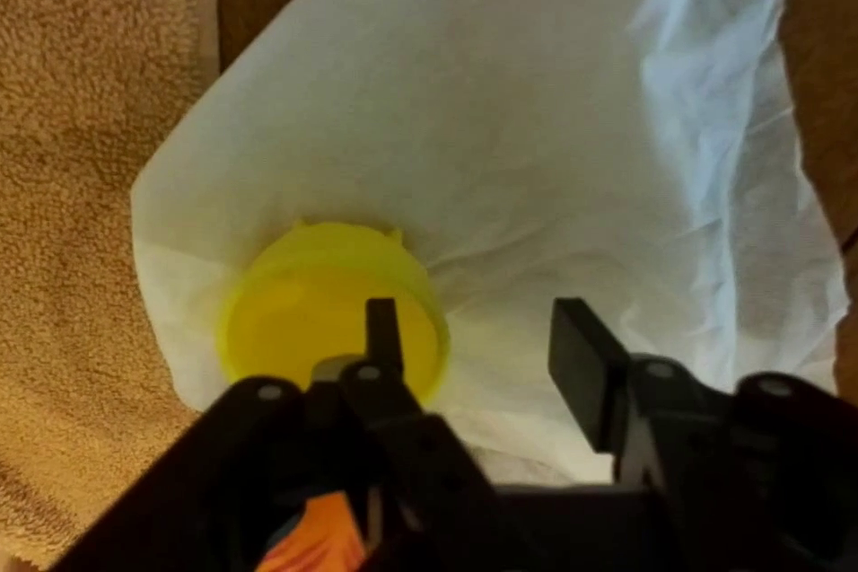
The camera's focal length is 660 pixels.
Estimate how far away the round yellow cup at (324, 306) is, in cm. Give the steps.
Physical size ≈ 5.5 cm
Edges: (226, 297), (444, 319)
Size in pixels = √((444 − 226)² + (319 − 297)²) = 219 px
Distance = focal length × physical size / size in pixels = 660 × 5.5 / 219 = 16.6 cm
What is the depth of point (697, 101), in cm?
14.7
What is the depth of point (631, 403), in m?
0.12
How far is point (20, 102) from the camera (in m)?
0.17
